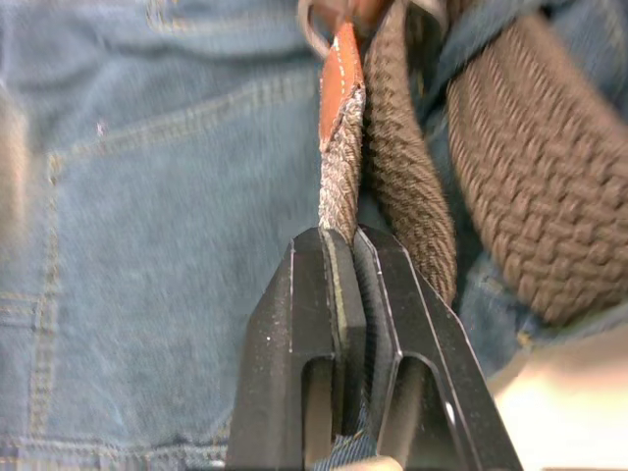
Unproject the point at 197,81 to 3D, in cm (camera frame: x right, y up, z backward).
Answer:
(-4.9, 6.6, -16.9)

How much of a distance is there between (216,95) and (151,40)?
49 millimetres

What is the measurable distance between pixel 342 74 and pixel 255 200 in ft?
0.22

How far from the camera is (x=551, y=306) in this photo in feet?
0.25

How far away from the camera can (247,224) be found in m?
0.15

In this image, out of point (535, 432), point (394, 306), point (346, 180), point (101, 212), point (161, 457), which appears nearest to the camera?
point (394, 306)

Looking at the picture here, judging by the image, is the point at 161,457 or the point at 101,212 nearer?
the point at 161,457

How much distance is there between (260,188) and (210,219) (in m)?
0.02

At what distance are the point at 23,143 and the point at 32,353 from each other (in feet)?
0.36

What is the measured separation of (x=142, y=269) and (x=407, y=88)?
12.9 cm

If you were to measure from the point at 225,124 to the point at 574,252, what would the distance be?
5.16 inches

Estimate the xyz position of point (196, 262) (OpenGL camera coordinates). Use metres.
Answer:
(-0.045, -0.012, -0.154)

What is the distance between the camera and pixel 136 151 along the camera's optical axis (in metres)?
0.17

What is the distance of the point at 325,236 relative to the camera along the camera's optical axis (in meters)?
0.08

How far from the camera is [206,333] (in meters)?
0.15

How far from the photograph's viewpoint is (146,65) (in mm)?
181

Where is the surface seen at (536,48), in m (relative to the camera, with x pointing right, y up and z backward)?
(0.051, 0.042, -0.087)

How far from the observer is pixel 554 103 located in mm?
80

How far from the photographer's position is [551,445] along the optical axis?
0.12 metres

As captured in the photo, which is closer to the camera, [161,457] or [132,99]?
[161,457]

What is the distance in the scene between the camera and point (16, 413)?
0.17 metres

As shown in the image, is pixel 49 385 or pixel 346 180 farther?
pixel 49 385

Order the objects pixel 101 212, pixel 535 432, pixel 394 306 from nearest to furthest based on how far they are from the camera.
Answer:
1. pixel 394 306
2. pixel 535 432
3. pixel 101 212
